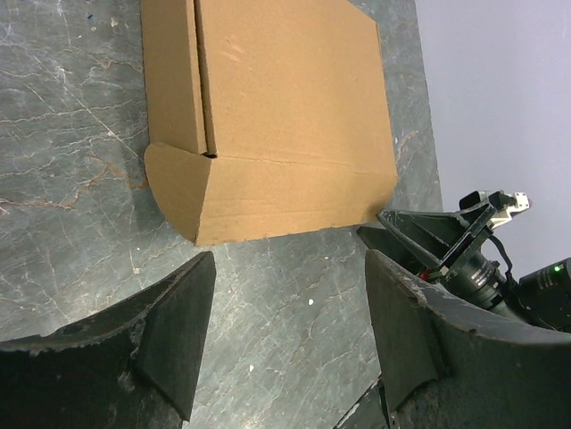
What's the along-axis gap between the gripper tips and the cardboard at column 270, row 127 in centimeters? Approx. 12.5 centimetres
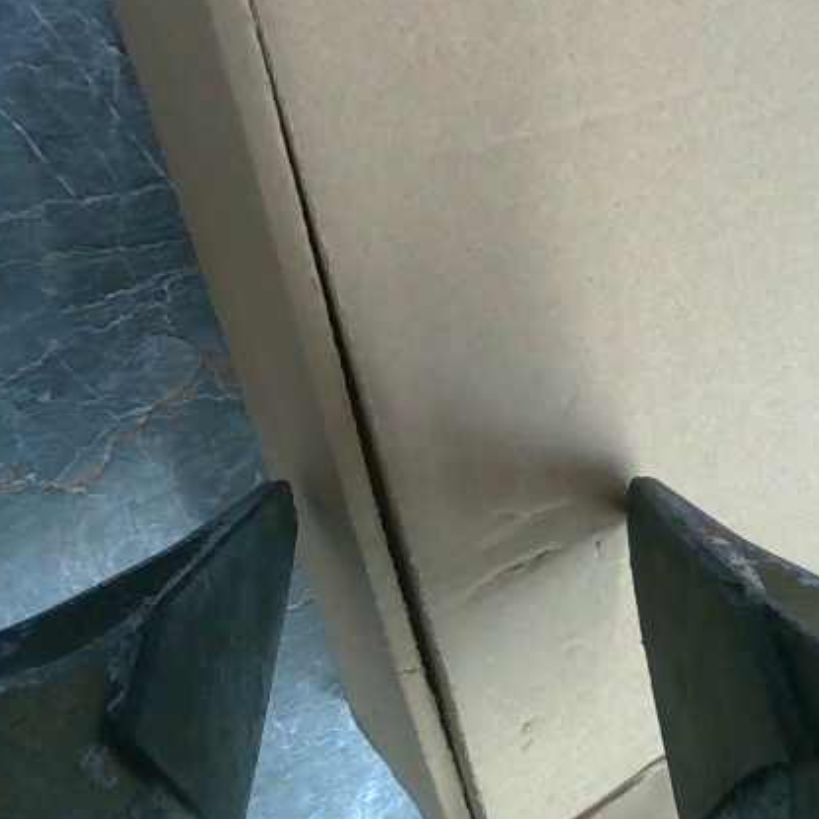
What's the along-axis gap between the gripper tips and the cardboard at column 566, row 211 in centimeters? Approx. 2.9 centimetres
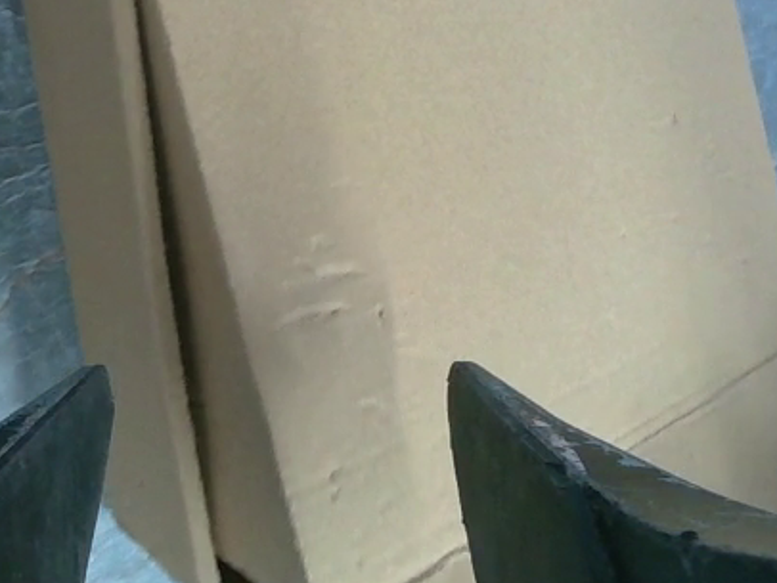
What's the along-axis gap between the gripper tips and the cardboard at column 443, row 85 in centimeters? Approx. 8.7 centimetres
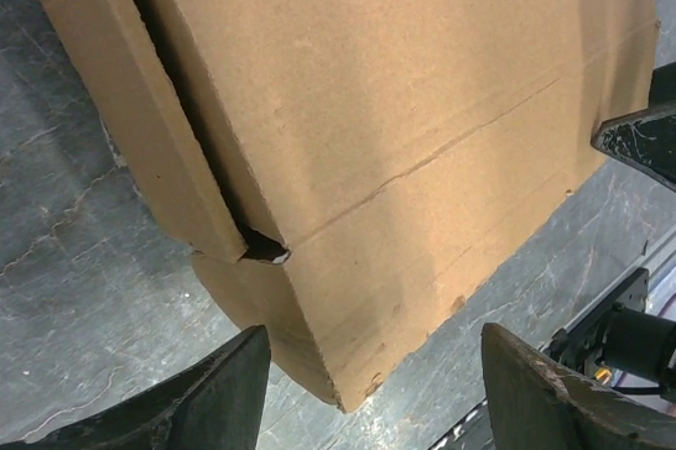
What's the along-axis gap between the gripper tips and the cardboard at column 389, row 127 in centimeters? Approx. 4.0 centimetres
